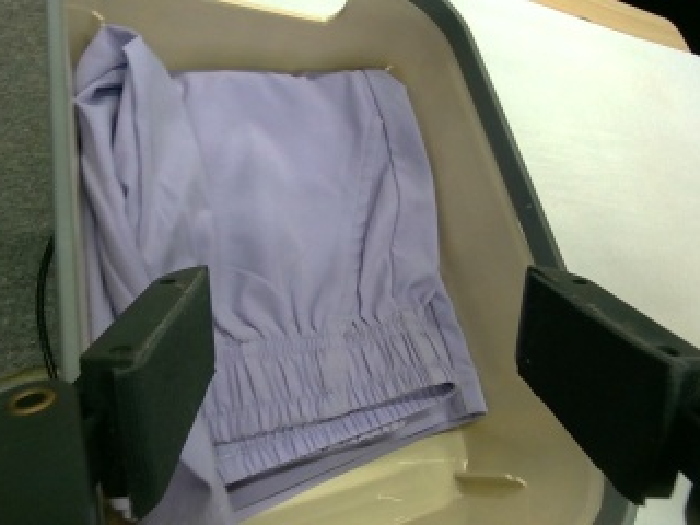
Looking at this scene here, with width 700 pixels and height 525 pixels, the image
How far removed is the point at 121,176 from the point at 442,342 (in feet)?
0.566

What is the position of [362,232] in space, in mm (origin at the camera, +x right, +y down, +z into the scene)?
(6, -16, 253)

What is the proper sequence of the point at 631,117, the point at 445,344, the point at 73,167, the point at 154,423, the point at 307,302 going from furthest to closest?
the point at 631,117 → the point at 445,344 → the point at 307,302 → the point at 73,167 → the point at 154,423

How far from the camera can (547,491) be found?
20.9 centimetres

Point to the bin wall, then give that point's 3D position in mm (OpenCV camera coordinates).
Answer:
[475,219], at (64, -22, 247)

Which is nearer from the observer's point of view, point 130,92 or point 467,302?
point 130,92

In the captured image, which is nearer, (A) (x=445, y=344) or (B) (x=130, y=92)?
(B) (x=130, y=92)

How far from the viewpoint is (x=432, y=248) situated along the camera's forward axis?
0.840ft

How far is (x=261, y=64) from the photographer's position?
0.266 meters

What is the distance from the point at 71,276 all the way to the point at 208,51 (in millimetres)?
173

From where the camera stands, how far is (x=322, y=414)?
19.8 centimetres

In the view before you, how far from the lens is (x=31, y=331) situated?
778 millimetres

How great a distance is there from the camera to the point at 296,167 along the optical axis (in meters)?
0.260

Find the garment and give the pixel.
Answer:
(302, 197)

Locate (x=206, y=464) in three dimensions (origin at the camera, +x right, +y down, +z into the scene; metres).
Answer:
(-0.048, 0.068, 0.156)

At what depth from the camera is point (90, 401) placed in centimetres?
6.5

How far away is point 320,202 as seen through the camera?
258 millimetres

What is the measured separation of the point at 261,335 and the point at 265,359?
1.1 cm

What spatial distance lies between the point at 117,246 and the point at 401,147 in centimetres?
16.6
